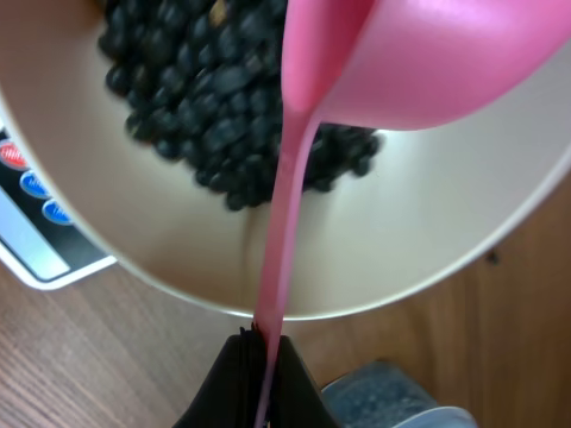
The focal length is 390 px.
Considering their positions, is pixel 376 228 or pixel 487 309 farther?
pixel 487 309

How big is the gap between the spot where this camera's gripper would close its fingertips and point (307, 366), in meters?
0.21

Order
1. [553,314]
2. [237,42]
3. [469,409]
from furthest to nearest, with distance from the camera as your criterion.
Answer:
1. [469,409]
2. [553,314]
3. [237,42]

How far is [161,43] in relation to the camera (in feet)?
0.36

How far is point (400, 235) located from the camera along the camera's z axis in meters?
0.14

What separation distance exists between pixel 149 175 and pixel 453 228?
100 mm

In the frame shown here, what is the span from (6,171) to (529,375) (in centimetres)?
48.5

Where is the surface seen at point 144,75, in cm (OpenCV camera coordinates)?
(-4.3, -4.3, 11.6)

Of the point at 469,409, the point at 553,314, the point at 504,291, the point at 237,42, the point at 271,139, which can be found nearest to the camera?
the point at 237,42

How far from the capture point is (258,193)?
148 millimetres

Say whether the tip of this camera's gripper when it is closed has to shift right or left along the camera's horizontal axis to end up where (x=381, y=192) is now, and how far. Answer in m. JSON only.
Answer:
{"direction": "right", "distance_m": 0.042}

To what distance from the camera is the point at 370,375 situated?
0.30 m

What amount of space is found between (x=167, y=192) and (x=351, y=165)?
7.2 cm

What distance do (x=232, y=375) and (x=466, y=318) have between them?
0.31 metres

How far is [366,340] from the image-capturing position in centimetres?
29.9

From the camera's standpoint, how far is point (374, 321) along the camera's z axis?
292 millimetres

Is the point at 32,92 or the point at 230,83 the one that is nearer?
the point at 32,92

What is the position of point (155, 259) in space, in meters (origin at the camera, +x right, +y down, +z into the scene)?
(-0.035, 0.012, 0.102)

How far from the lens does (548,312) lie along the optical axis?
36.8cm

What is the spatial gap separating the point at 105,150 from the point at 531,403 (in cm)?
51.9

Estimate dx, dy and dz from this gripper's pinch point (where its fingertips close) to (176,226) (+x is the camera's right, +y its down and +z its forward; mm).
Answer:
(-28, -31, 25)

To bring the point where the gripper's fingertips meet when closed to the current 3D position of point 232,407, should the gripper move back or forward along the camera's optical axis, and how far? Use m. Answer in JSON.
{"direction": "back", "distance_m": 0.035}

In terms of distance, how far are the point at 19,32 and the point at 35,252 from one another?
4.53 inches

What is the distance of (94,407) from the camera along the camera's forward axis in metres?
0.24

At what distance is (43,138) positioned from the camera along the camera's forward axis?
0.09 meters

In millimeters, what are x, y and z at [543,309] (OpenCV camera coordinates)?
(234, 87, 363)
